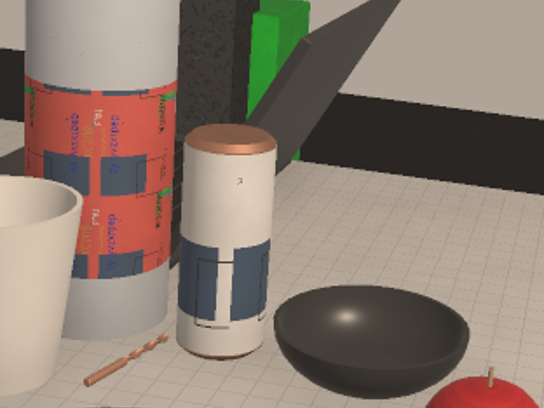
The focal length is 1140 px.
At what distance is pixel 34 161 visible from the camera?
0.69 metres

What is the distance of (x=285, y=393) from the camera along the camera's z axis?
2.158ft

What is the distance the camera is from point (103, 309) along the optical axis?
2.316ft

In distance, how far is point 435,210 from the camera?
0.98 meters

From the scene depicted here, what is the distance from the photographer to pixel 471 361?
0.70 metres

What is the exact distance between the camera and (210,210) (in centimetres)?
65.9

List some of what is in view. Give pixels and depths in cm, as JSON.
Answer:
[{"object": "can", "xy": [225, 239], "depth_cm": 66.4}, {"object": "bottle", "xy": [105, 74], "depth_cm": 65.8}]

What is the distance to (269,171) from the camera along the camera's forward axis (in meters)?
0.66

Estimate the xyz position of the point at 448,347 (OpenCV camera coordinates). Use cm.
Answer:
(10.6, 8.7, 68.1)

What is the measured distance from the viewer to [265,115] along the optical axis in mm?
742
